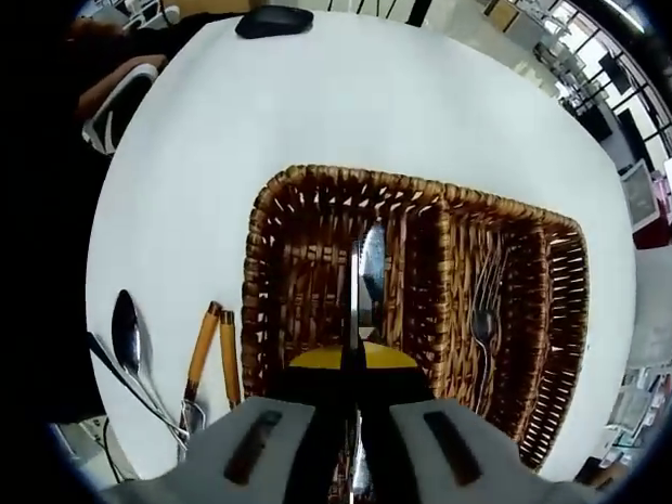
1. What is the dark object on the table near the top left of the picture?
A computer mouse
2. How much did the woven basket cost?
Can't tell from the photo.
3. How far back from the lens is the knife @ (365,273)?
around 13.3 cm
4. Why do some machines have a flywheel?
A flywheel stores rotational energy and helps keep the machine's speed steady.
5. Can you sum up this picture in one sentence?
A gripper is held over a divided wicker basket on a white table, with cutlery both in the basket and beside it.
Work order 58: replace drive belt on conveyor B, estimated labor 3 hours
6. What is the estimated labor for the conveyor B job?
3 hours
